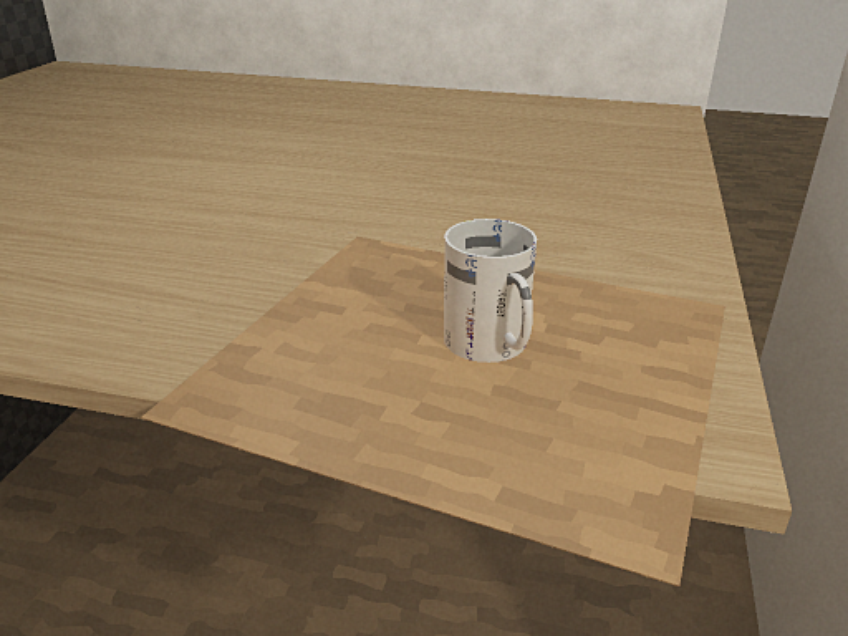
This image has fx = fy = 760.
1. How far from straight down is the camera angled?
59°
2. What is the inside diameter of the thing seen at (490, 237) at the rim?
83 mm
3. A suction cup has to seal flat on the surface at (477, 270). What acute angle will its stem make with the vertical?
90°
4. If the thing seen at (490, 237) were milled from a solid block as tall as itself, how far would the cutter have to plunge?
107 mm
